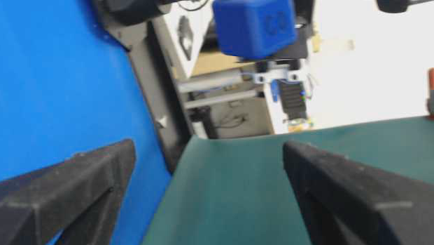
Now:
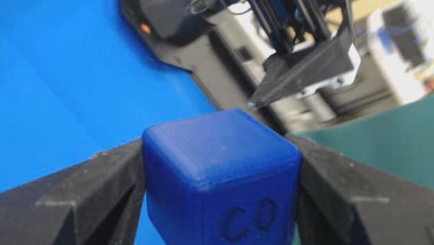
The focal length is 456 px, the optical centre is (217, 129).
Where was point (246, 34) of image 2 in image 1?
[171, 38]
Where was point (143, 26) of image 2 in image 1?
out of view
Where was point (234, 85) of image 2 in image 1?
[158, 77]
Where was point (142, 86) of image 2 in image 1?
[84, 48]
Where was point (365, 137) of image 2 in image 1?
[262, 151]
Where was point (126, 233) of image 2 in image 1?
on the gripper
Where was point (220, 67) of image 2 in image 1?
[150, 57]
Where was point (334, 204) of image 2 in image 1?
on the gripper
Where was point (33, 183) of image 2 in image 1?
on the gripper
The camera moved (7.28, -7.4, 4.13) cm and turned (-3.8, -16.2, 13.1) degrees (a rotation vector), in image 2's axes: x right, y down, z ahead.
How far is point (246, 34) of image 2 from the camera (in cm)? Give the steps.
Match in image 1: (171, 38)
Lens distortion: small
Corrected for the turn = (171, 38) rotated by (3.8, 16.2, -13.1) degrees = (277, 4)
Shift in x = 277 - 246 = 31 px
Pixels from centre = 277 - 217 = 60 px
Depth = (focal length * move right - pixels from centre * move ahead) / shift = (456 * 7.28 - 60 * 4.13) / 31 = (3319.68 - 247.8) / 31 = 3071.88 / 31 = 99.1 cm
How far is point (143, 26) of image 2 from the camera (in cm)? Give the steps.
Match in image 1: out of view, so can't triangulate
Estimated depth ≈ 63.0 cm
